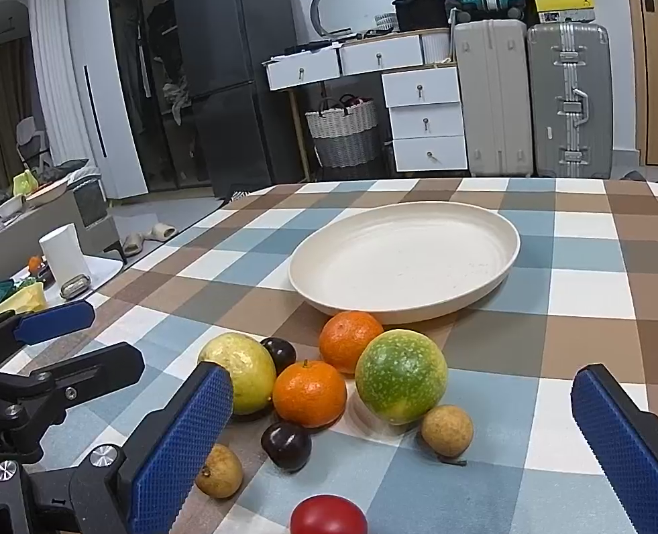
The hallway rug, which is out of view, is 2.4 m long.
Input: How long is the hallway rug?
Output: The hallway rug is 2.4 m long.
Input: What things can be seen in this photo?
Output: Fruit, a cream plate, a checked tablecloth, gripper jaws, two suitcases, a white desk with drawers, a woven basket and slippers.
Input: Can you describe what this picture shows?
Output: A robot gripper with blue pads reaches over a checked tablecloth where assorted fruit sits in front of a pale oval plate, with furniture and luggage in the room behind.
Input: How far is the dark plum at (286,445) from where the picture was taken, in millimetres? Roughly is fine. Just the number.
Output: 202
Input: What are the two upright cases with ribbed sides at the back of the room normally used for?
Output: Carrying belongings when travelling
